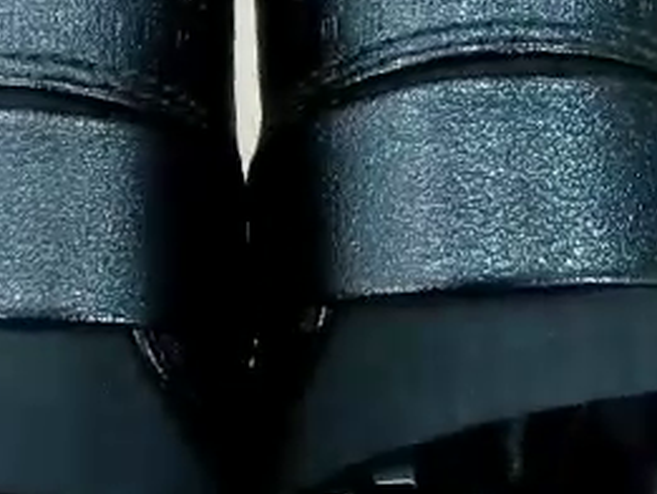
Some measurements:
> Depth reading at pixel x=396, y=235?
9.9 centimetres
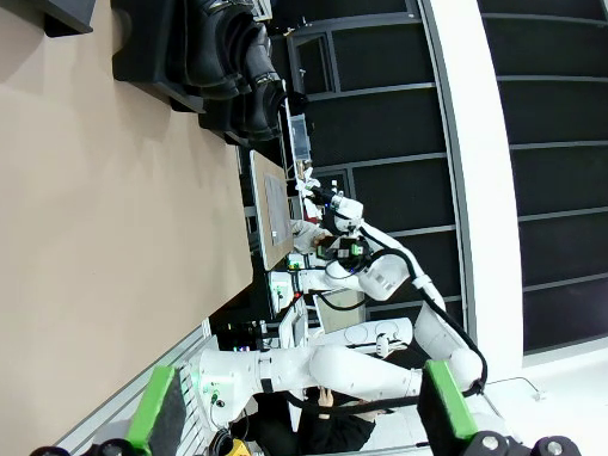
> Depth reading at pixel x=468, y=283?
455.0 centimetres
